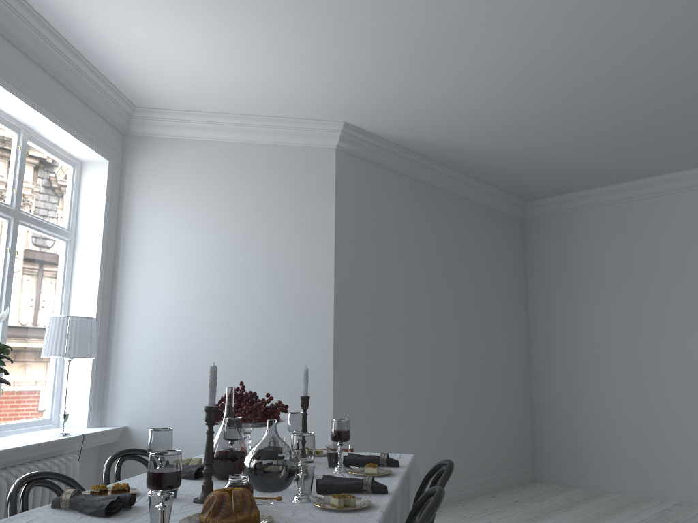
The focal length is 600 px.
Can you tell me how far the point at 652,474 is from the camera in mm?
6263

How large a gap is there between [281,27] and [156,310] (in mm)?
2374

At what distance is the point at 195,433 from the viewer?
15.3ft

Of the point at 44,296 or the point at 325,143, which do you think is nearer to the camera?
the point at 44,296

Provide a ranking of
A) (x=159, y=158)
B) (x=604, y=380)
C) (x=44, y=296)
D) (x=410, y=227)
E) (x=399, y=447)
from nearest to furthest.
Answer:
(x=44, y=296), (x=159, y=158), (x=399, y=447), (x=410, y=227), (x=604, y=380)

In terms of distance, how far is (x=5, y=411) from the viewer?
391cm

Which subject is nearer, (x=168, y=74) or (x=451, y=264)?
(x=168, y=74)

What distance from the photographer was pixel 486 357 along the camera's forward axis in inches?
262

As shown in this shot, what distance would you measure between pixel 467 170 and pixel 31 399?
14.8 feet

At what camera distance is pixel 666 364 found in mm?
6310

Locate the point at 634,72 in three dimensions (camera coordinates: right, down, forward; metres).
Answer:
(2.02, -1.33, 4.26)

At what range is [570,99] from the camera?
185 inches

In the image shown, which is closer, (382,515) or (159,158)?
(382,515)

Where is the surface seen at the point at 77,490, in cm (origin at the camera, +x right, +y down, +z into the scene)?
(-83, 70, 185)

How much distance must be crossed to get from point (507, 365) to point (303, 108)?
3877 mm

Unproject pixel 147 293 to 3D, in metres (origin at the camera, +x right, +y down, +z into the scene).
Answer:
(-1.59, 0.25, 4.78)

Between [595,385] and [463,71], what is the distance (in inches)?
165

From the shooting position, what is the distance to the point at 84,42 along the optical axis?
393 centimetres

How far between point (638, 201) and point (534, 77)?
10.2 feet

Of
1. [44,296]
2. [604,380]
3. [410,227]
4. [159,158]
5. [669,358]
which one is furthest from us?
[604,380]

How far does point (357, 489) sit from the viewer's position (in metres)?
2.08

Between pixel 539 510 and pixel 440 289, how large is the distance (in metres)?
2.25

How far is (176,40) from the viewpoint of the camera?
3.89m
